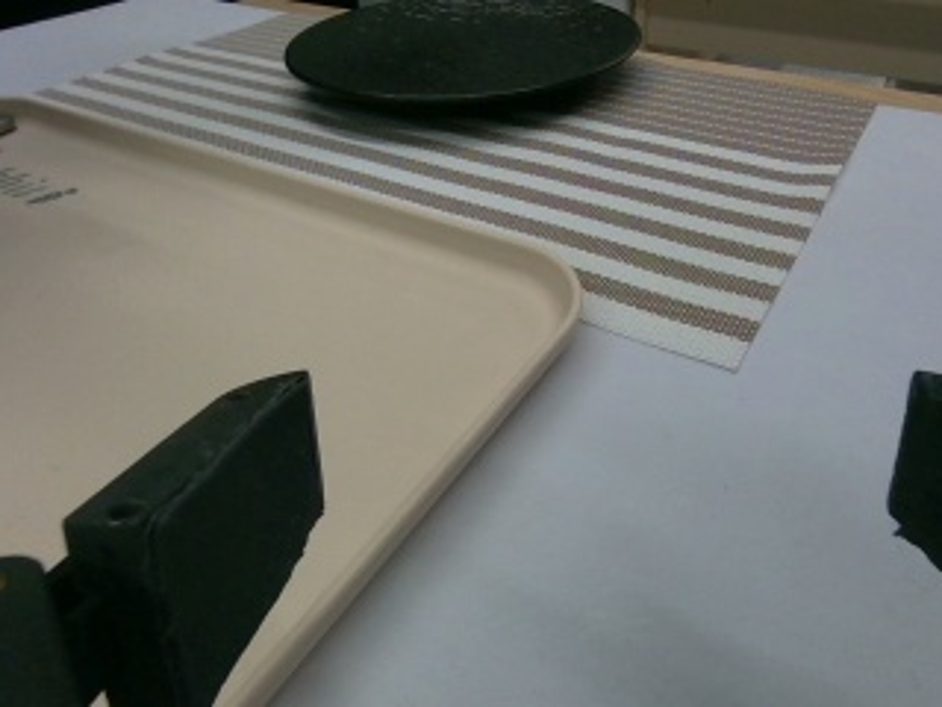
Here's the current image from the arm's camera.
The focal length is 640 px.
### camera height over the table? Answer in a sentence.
The camera is at 13.3 centimetres.

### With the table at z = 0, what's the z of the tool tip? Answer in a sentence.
The drop is 5.3 centimetres.

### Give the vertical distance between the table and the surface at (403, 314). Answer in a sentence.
Its height is 0.0 centimetres.

